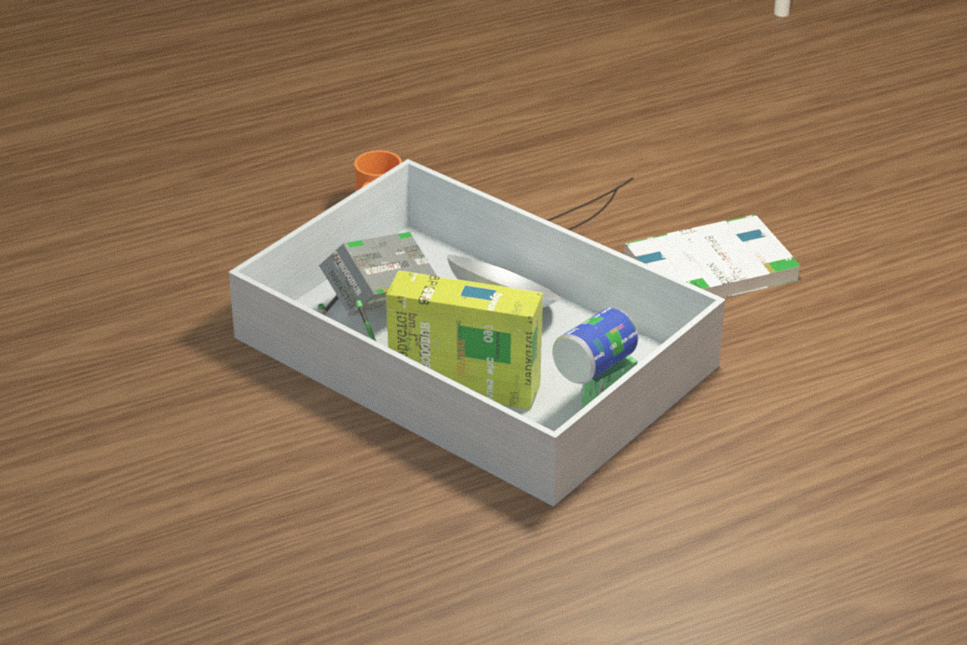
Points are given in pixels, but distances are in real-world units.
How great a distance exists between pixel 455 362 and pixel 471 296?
0.105 metres

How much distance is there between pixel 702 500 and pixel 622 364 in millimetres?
241

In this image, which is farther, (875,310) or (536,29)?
(536,29)

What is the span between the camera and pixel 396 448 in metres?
2.881

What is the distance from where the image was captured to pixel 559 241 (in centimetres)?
311.6

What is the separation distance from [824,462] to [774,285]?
42.2 centimetres

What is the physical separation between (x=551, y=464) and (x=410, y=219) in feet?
2.317

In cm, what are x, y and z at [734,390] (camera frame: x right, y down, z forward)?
(36.3, 9.9, 298.6)

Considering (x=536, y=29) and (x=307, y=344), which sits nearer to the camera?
(x=307, y=344)

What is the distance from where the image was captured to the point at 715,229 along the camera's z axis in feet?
10.743

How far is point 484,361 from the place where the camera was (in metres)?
2.914

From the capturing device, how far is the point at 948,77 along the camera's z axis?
3.719m

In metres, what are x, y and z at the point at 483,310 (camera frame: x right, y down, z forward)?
(0.001, -0.016, 2.862)

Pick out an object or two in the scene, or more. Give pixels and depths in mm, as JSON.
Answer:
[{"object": "box", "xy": [372, 269], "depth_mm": 3019}]

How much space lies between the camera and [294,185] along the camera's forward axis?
3426mm

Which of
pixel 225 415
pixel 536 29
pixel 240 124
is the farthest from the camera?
pixel 536 29

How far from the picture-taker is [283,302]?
2.963 meters

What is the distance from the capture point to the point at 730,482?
9.264 ft
